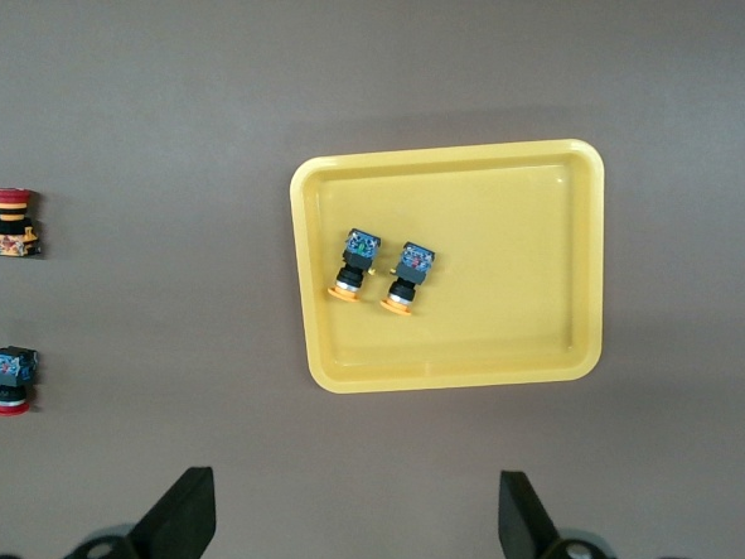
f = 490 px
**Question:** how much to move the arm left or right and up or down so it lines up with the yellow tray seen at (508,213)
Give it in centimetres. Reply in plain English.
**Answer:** For the TCP to aim directly at the yellow tray seen at (508,213), the required in-plane correction is 14.2 centimeters right and 11.6 centimeters up.

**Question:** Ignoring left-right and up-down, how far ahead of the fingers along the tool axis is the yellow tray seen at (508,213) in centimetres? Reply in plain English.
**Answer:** Counting only the direction the gripper points, the yellow tray seen at (508,213) is ahead of the jaw tips by 39.8 centimeters.

